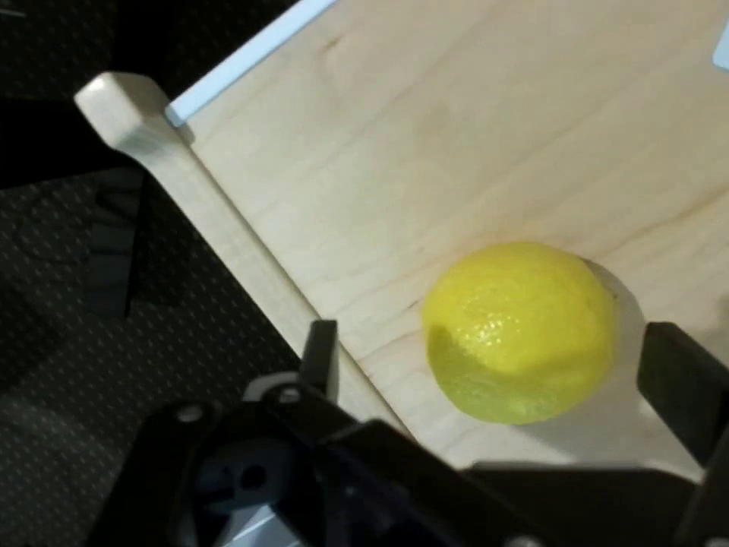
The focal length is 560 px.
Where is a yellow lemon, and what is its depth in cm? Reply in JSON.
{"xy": [519, 310], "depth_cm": 20.0}
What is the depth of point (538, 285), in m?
0.202
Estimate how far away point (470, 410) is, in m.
0.211
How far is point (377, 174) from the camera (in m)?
0.230
